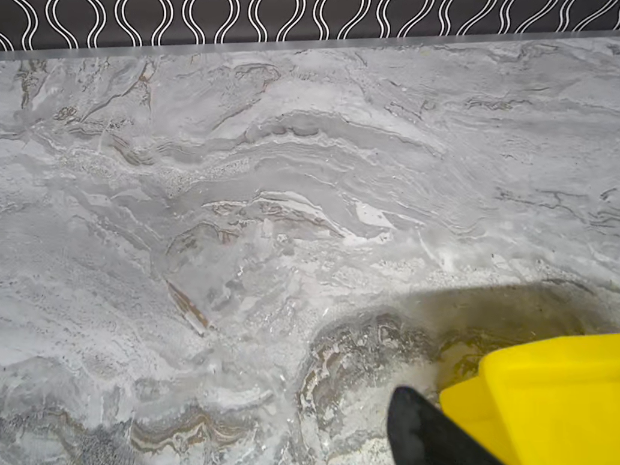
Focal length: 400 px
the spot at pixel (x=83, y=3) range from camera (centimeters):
39.6
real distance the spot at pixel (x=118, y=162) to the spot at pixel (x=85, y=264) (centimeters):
10.3
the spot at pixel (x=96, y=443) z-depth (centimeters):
26.1
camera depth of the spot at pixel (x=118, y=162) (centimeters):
35.8
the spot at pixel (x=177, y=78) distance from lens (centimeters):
42.4
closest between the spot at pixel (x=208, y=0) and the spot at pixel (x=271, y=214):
spot at pixel (x=271, y=214)
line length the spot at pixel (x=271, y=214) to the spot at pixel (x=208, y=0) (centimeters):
26.6
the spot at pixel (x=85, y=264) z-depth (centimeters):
30.8
